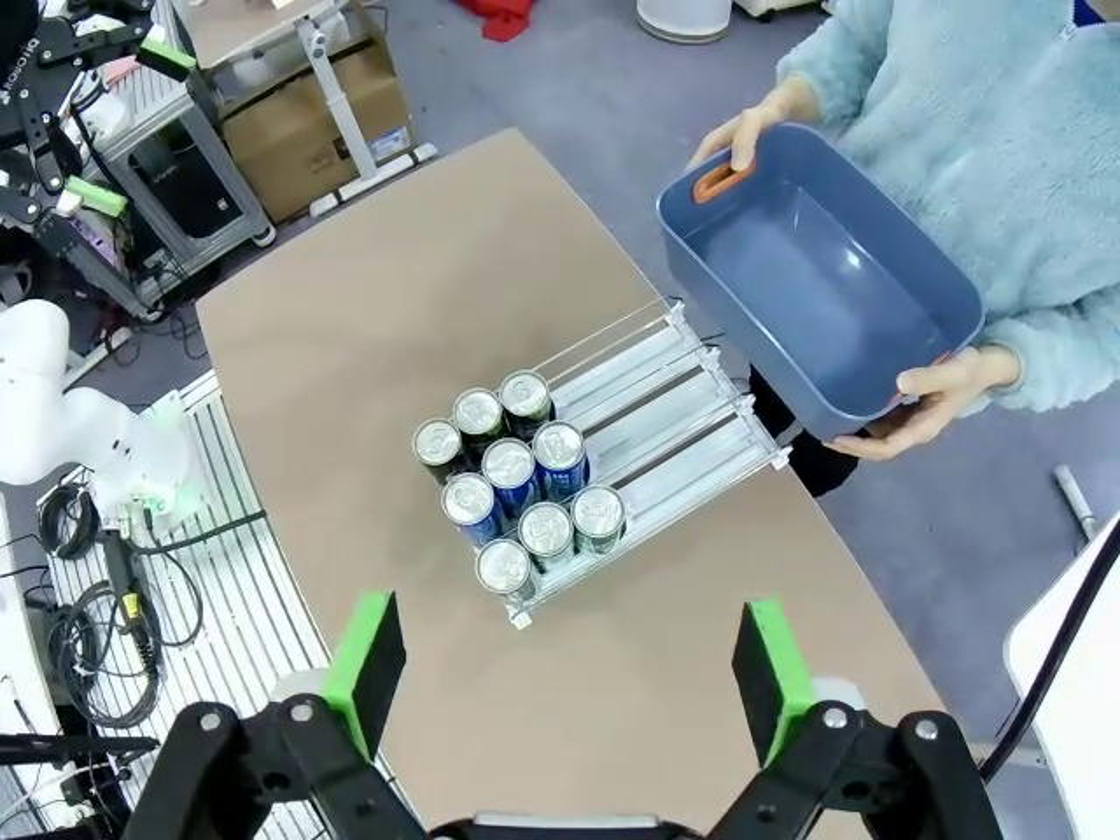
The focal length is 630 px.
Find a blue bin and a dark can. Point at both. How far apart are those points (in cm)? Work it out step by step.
Blue bin: pixel (823, 280), depth ≈ 58.1 cm
Dark can: pixel (557, 445), depth ≈ 61.6 cm
Difference across the image ≈ 31.3 cm
Depth difference = 61.6 − 58.1 = 3.5 cm
Total distance = √(difference across the image² + depth difference²) = √(31.3² + 3.5²) = 31.5 cm
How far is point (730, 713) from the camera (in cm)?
65.0
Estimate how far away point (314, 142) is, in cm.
177.4
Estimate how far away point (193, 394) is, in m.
0.98
